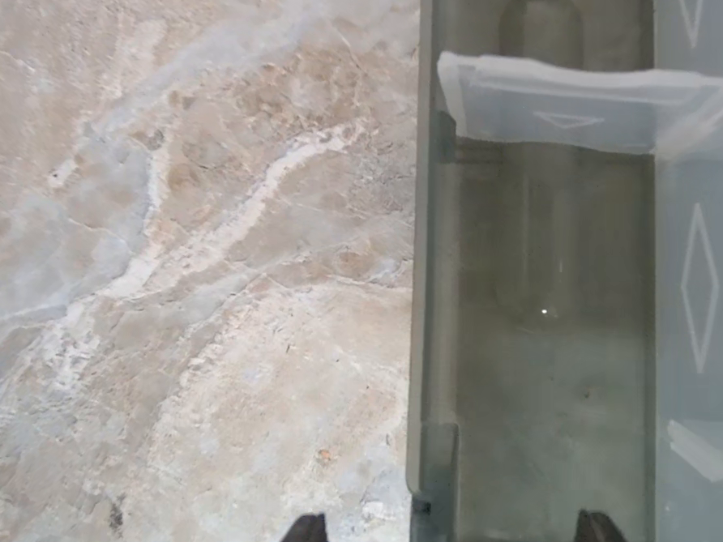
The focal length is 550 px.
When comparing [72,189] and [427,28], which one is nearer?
[427,28]

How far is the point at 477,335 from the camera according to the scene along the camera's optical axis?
162 millimetres

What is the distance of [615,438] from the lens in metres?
0.152

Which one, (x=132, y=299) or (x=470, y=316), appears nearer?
(x=470, y=316)

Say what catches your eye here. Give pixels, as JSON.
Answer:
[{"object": "loose divider", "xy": [558, 107]}]

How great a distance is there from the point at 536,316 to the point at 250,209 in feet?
0.307

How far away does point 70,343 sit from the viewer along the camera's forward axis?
189 millimetres

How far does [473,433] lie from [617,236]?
69mm

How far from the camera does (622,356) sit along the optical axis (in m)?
0.152

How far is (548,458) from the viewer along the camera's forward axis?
0.157 metres

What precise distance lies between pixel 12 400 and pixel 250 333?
7.7 centimetres

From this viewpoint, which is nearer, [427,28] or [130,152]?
[427,28]

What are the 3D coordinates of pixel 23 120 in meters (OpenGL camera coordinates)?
(-0.107, 0.047, -0.195)

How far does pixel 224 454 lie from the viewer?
0.582 ft

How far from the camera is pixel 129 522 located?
18.3 cm

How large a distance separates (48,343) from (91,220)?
0.124 ft

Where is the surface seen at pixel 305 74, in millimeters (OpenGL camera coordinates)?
(-17, 58, -175)

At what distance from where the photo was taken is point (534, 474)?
15.7 centimetres
